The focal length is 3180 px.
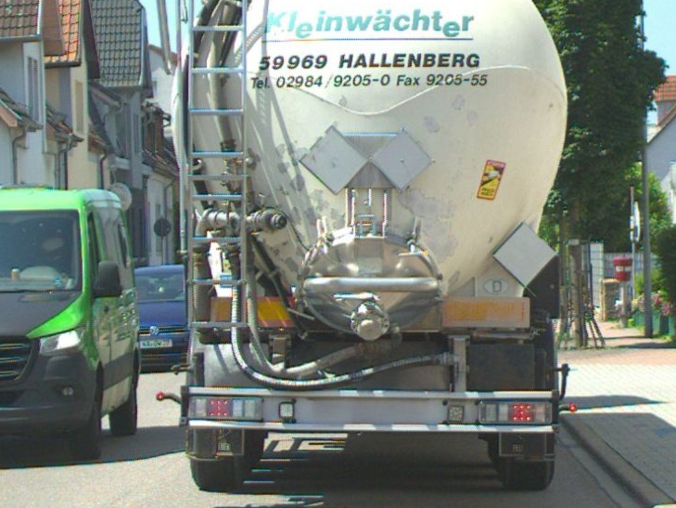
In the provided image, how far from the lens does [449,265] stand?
1929cm

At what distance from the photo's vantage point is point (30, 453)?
27720 millimetres

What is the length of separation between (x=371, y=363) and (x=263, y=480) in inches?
91.6

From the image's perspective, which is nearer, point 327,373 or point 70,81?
point 327,373

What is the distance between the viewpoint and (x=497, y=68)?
19255 millimetres

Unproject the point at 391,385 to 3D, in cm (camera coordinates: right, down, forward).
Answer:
(32, 79, 1928)

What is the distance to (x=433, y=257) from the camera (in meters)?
19.1

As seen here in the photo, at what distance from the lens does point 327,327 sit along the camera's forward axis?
65.0 feet

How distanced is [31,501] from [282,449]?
266cm

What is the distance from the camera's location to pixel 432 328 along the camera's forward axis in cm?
1970

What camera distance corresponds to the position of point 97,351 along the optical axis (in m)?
26.3

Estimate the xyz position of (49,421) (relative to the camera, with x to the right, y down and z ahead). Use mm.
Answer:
(-2357, 1355, 25995)

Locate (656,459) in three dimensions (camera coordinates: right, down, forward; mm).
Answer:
(2491, 1600, 24862)

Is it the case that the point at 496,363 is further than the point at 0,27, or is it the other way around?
the point at 0,27

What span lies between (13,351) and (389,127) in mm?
7706

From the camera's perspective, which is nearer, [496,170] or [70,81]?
[496,170]

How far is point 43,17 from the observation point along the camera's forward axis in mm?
70479

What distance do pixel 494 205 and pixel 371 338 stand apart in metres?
1.22

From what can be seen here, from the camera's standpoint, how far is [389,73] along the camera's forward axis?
1918cm

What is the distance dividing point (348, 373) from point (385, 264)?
740mm

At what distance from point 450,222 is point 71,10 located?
55404 mm
